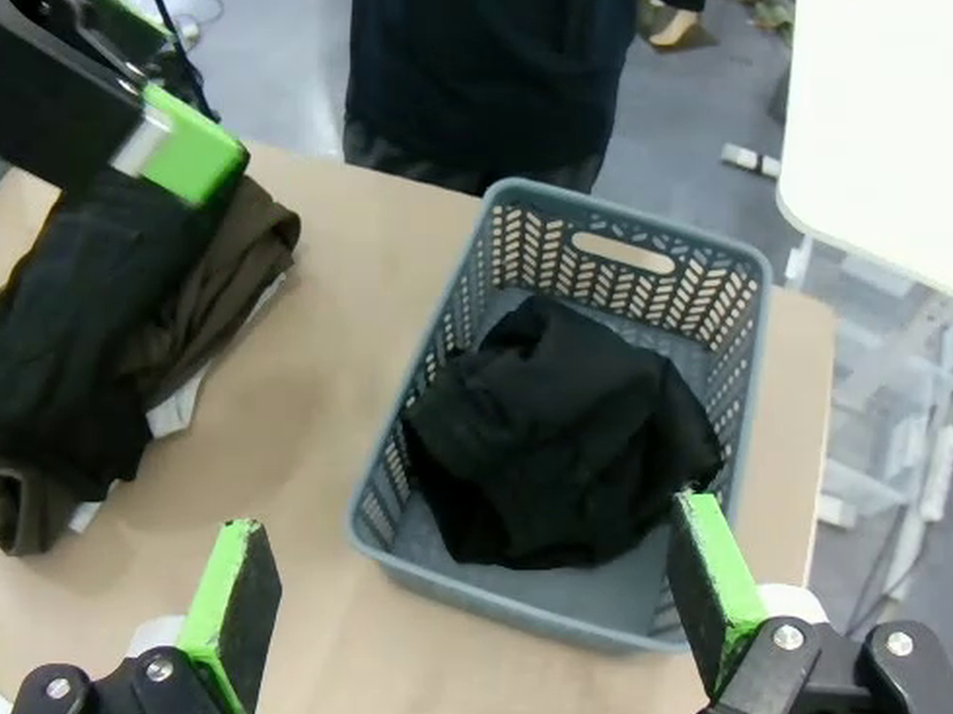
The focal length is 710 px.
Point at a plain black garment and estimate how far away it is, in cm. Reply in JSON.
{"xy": [553, 432], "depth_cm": 41.9}
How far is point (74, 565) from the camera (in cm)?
47.8
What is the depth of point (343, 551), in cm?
50.5
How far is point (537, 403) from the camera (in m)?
0.402
